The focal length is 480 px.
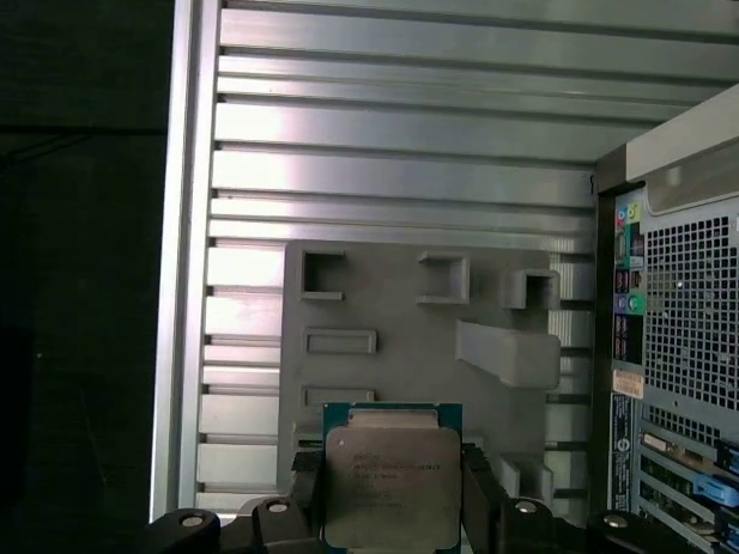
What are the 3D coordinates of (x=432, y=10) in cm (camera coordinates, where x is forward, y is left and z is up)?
(40.4, -5.4, 22.6)

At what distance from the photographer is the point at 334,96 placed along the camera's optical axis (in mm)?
397

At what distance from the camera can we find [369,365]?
0.383 meters

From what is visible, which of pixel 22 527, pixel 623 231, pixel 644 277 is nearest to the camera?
pixel 644 277

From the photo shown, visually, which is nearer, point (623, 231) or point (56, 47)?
point (623, 231)

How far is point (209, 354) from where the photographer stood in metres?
0.384

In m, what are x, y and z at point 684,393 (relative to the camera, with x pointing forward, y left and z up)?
(0.306, -0.204, -0.075)

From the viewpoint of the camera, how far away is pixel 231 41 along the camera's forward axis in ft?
1.291

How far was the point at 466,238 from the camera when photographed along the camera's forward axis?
15.75 inches

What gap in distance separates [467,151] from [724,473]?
281 millimetres

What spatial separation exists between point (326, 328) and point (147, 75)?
1.131 metres

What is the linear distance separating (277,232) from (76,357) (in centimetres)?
106.8

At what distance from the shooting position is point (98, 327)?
1192 millimetres

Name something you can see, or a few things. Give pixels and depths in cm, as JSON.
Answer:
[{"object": "cpu", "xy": [392, 488], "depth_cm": 14.8}, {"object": "grey tray", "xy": [401, 298], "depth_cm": 38.8}]

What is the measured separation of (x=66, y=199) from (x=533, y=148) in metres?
1.210

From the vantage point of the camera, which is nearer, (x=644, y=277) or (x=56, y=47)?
(x=644, y=277)

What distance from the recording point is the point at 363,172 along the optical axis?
39.6 centimetres

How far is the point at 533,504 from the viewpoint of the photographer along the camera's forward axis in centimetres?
11.3
